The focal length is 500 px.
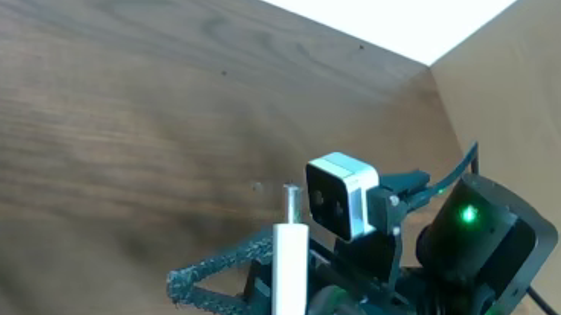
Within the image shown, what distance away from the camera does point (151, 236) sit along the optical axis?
452mm

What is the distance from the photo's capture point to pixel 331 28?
85.9cm

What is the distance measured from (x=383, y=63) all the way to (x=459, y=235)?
0.662 m

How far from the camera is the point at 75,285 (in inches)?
15.27

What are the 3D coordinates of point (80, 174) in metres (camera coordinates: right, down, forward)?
(-0.176, 0.015, 0.437)

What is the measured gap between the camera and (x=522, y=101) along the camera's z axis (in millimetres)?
885

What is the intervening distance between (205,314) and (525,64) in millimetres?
739

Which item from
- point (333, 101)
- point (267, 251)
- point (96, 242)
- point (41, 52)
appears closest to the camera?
point (267, 251)

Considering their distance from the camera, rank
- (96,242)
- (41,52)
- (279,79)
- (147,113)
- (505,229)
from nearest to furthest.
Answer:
(505,229) < (96,242) < (41,52) < (147,113) < (279,79)

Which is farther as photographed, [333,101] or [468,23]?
[468,23]

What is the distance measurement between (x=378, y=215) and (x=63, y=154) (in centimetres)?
29.3

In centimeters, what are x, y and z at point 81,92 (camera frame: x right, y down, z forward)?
(-18.9, -6.2, 47.9)

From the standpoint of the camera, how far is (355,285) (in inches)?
10.81

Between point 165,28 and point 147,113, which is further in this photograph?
point 165,28

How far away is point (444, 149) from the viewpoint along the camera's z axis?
933 millimetres

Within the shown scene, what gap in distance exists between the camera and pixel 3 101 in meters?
0.424

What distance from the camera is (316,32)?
81.7cm

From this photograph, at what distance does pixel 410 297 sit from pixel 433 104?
2.419ft

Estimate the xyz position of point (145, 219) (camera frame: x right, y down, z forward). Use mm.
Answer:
(-124, 58, 456)

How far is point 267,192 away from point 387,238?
298mm

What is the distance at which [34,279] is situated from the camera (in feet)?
1.218

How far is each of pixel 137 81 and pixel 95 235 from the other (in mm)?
183

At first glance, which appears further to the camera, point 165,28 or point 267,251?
point 165,28
